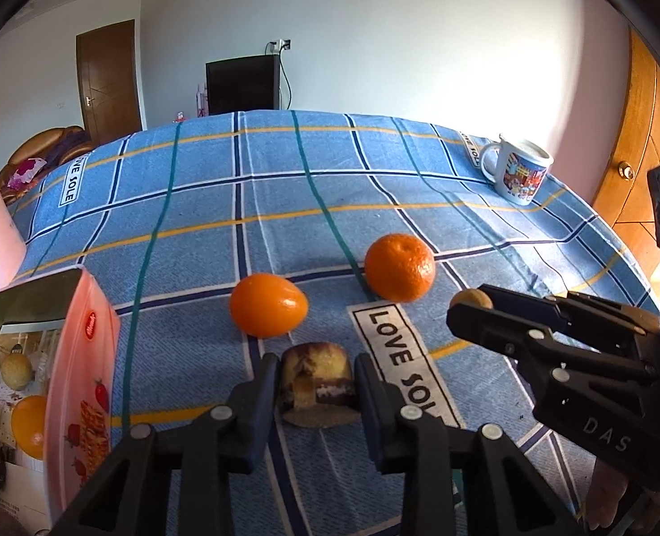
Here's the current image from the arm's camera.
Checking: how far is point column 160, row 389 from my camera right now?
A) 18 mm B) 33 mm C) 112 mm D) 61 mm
C
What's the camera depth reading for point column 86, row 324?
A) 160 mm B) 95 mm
B
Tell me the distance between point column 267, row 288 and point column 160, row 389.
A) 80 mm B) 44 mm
A
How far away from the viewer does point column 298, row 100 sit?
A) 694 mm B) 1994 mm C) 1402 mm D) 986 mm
C
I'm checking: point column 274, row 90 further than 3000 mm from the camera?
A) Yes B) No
B
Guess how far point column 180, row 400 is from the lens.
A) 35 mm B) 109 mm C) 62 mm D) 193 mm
B
